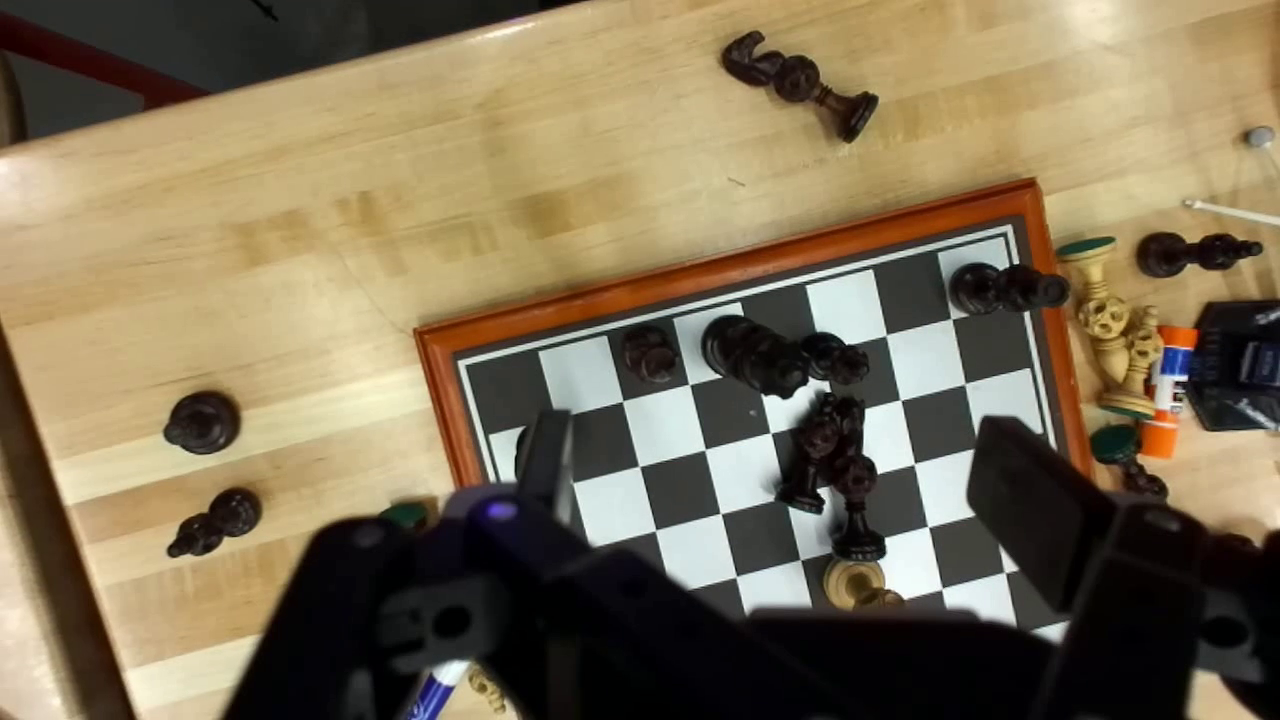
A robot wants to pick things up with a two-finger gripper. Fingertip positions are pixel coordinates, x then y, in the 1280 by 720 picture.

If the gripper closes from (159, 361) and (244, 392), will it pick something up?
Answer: No

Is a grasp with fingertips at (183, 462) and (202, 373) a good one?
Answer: Yes

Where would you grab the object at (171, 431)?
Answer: [[189, 373], [226, 467]]

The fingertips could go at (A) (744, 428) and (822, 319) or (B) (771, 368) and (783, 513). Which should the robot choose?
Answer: A

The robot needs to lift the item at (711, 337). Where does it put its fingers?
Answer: [[724, 394], [810, 327]]

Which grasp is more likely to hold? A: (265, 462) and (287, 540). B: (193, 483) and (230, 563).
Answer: B

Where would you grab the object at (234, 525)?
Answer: [[202, 483], [233, 559]]

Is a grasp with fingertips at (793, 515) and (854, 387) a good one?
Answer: No

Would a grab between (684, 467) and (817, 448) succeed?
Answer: No

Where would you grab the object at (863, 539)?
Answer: [[755, 479], [886, 466]]

